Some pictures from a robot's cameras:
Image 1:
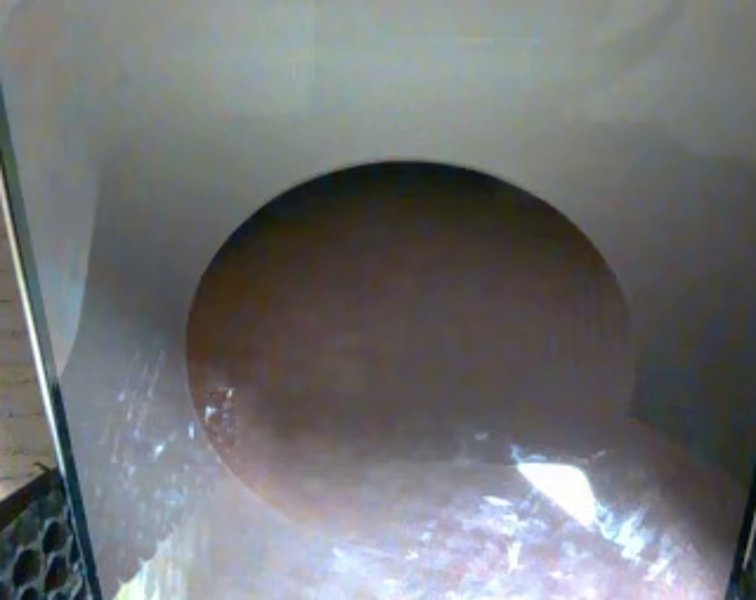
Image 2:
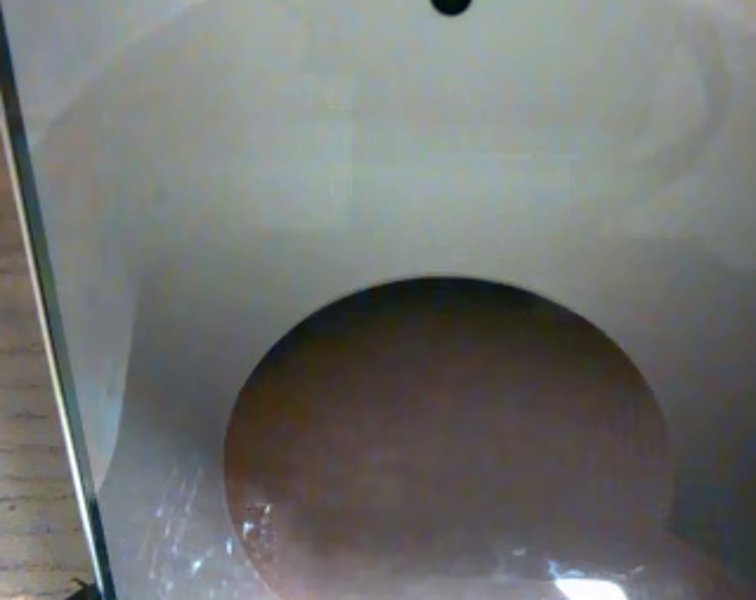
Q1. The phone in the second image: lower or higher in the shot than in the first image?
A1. lower

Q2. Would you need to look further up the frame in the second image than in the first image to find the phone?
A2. no

